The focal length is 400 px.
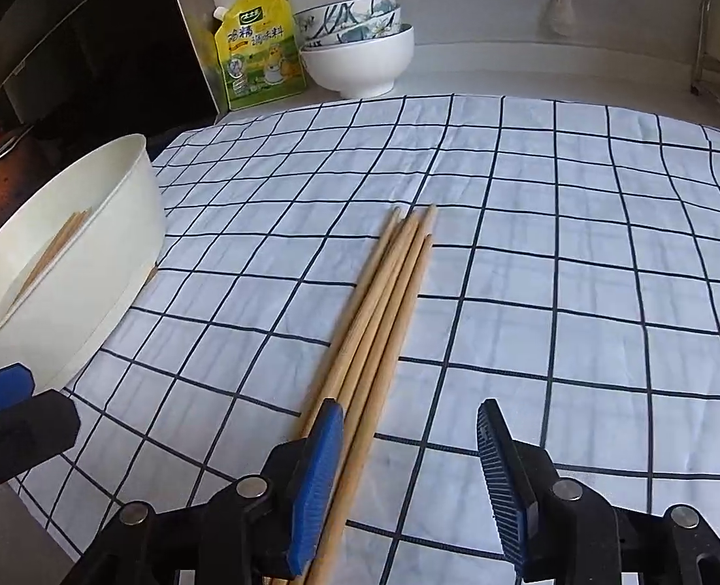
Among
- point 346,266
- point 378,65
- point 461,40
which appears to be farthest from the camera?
point 461,40

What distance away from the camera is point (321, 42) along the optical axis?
0.368 metres

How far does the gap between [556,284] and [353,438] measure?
12.6cm

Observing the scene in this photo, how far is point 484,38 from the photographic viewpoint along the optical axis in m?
0.422

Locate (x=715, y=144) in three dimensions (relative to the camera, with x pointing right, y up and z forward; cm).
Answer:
(28.5, 13.2, 21.6)

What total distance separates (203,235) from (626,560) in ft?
1.041

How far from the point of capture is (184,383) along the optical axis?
20.0cm

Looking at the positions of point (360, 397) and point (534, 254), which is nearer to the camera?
point (360, 397)

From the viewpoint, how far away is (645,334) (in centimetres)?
15.3

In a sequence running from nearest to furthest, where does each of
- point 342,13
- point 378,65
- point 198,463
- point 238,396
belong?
1. point 198,463
2. point 238,396
3. point 342,13
4. point 378,65

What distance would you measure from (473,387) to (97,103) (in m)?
0.730

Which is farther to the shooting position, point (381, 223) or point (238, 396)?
point (381, 223)

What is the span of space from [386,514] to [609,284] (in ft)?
0.510

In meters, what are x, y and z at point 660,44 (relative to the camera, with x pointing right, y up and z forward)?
(0.363, 0.329, 0.329)

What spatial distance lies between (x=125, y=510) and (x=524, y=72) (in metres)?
0.545

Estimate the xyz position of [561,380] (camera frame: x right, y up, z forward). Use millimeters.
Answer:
(85, -37, 152)

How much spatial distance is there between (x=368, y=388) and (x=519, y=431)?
0.066 m

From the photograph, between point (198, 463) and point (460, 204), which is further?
point (460, 204)

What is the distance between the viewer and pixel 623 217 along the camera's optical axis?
209 mm

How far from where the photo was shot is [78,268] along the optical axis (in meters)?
0.196

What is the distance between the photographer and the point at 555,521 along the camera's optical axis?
0.207 ft

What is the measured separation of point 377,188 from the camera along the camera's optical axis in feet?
0.926

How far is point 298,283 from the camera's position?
231mm
